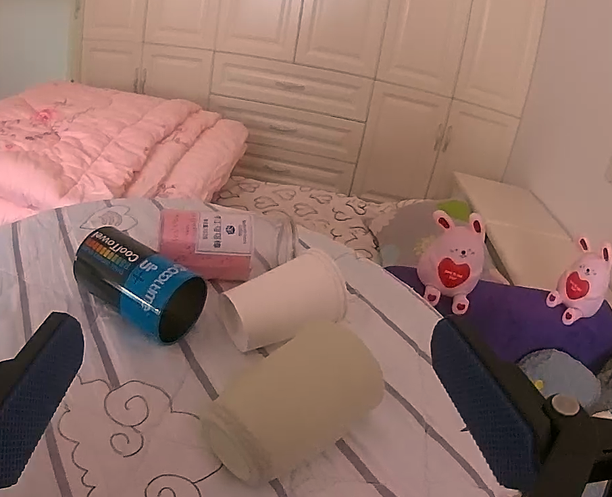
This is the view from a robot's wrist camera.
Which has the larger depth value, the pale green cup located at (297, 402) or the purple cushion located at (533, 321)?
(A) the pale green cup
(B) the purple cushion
B
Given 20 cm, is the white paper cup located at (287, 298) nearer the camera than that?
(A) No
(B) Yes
A
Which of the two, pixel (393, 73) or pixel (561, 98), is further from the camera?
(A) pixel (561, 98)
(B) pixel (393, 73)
B
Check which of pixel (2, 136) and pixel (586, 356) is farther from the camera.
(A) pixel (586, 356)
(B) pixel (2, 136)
B
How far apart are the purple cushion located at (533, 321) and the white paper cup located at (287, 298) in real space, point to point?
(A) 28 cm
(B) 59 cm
B
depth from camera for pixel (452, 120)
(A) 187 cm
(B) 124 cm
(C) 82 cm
A
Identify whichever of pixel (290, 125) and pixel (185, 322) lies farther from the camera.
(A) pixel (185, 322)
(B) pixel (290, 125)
B
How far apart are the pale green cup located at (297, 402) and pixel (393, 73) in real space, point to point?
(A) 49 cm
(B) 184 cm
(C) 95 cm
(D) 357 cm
B
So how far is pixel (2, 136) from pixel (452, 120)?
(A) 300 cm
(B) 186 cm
B
